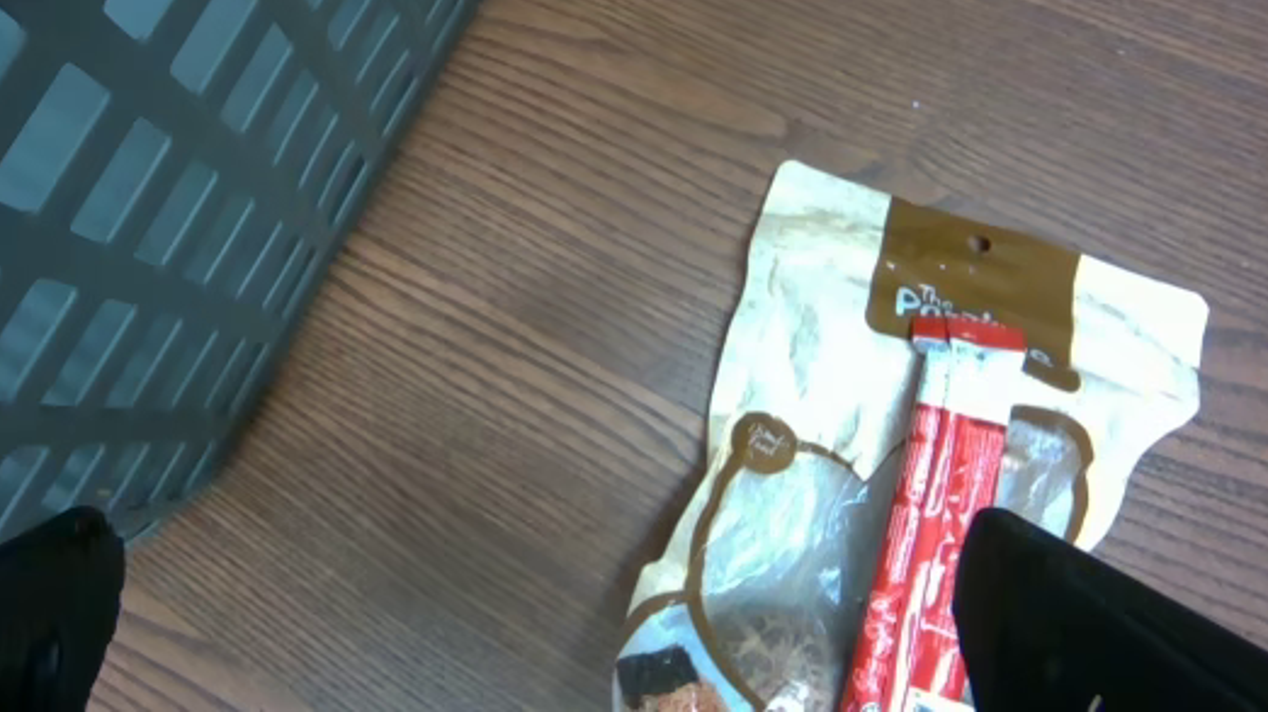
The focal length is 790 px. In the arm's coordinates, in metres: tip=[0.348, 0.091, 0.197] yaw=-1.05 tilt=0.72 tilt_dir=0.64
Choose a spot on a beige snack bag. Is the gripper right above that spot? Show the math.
Beige snack bag: at (865, 261)
Going straight down, the gripper lands at: (573, 507)
Gap right in the image ~ 0.110 m
Gap up in the image ~ 0.090 m
Image right, in the arm's axes = (cos(yaw), sin(yaw)) = (cos(-1.05), sin(-1.05)) = (0.498, -0.867)
Image up, in the arm's axes = (-sin(yaw), cos(yaw)) = (0.867, 0.498)
Move = gap right * image right + gap up * image up = 0.110 * (0.498, -0.867) + 0.090 * (0.867, 0.498) = (0.133, -0.051) m
Target = tip + move = (0.348, 0.091) + (0.133, -0.051) = (0.481, 0.040) m
Distance to move = sqrt(0.133**2 + (-0.051)**2) = 0.142 m
Lined up (within 0.02 m)? 0.142 >= 0.02, so no
